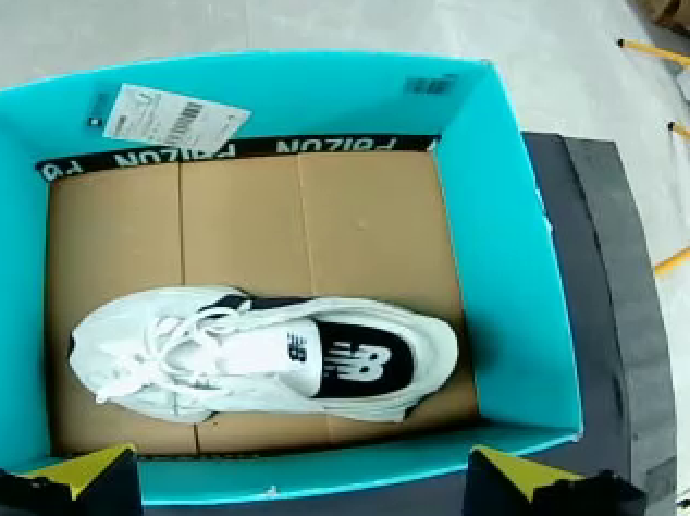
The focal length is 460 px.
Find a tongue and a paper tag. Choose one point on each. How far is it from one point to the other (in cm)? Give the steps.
Tongue: at (284, 351), depth ~ 30.1 cm
Paper tag: at (153, 116), depth ~ 33.6 cm
Gap in the image plane ~ 21.0 cm
Depth gap = 33.6 - 30.1 = 3.5 cm
Total distance = sqrt(gap in the image plane**2 + depth gap**2) = sqrt(21.0**2 + 3.5**2) = 21.3 cm
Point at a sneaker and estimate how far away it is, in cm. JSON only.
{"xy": [181, 355], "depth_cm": 30.1}
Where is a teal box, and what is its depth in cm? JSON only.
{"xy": [27, 133], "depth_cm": 32.0}
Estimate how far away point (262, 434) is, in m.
0.37
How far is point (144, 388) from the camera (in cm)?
30.7
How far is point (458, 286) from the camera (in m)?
0.41
